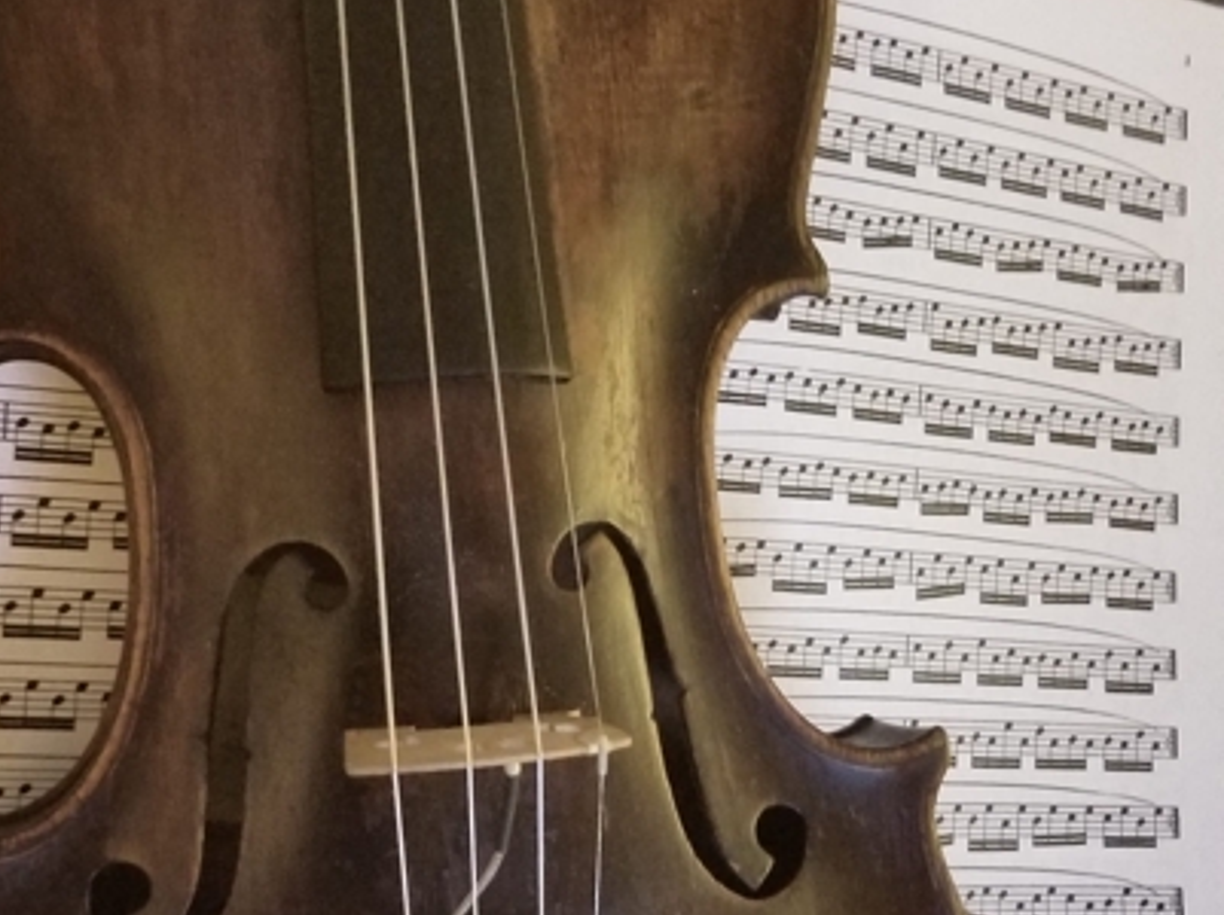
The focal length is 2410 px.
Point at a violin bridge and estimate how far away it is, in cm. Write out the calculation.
Pixel: (480, 745)
Endpoints: (346, 754), (630, 736)
Span in pixels = sqrt((630 - 346)^2 + (754 - 736)^2) = 285 px
Actual span ≈ 4.2 cm
Distance = focal length * actual span / span in pixels = 2410 * 4.2 / 285 = 35.5 cm
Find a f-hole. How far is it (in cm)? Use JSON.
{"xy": [218, 770], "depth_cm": 36.5}
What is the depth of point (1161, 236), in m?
0.519
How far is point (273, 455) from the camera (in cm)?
37.1
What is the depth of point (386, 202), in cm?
37.8
